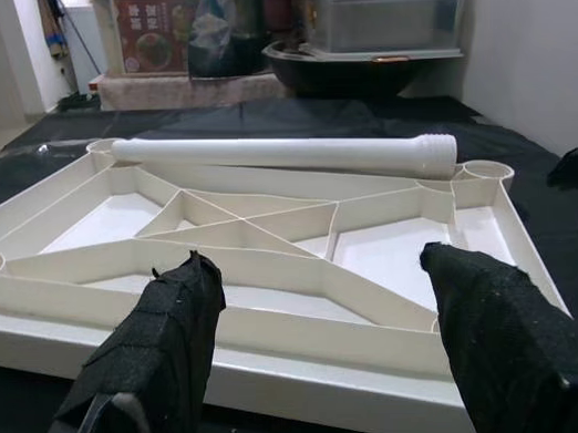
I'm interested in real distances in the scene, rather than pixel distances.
The distance of pixel (222, 50) from pixel (104, 370) is about 1108 millimetres.
The distance of pixel (488, 330) from pixel (31, 197) is about 472 millimetres.
The distance of pixel (20, 168) from pixel (461, 81) is about 736 millimetres.
Looking at pixel (406, 300) and pixel (104, 370), what sits nearer the lens is pixel (104, 370).
Pixel (20, 168) has a depth from the camera of 591 millimetres.
